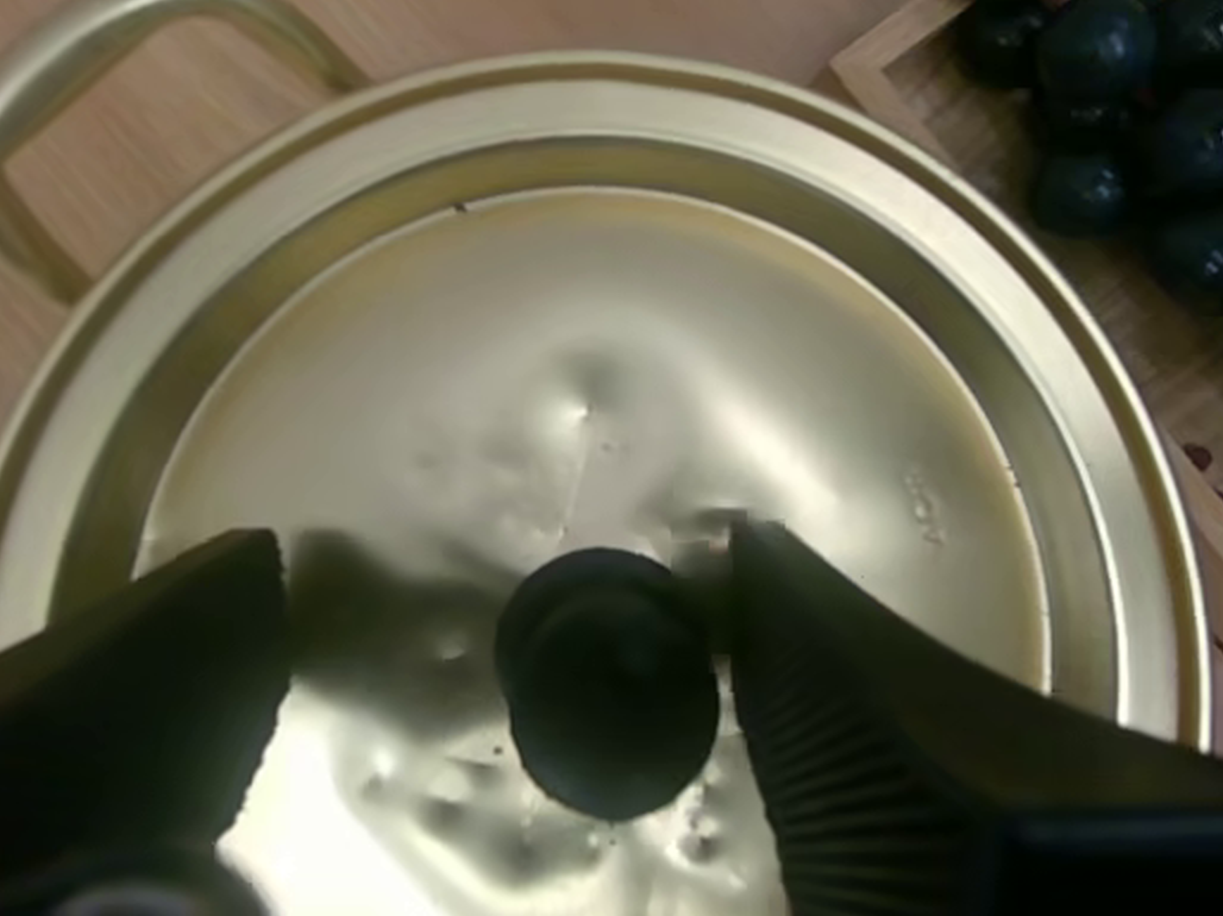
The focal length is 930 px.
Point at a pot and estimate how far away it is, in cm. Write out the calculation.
Location: (512, 312)
Edges: (6, 437), (1167, 466)
Apparent size = √((1167 − 6)² + (466 − 437)²) = 1161 px
Physical size ≈ 15.8 cm
Depth = focal length × physical size ÷ apparent size = 930 × 15.8 ÷ 1161 = 12.7 cm
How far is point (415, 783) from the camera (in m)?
0.119
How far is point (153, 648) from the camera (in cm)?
9.4
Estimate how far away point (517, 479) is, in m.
0.125
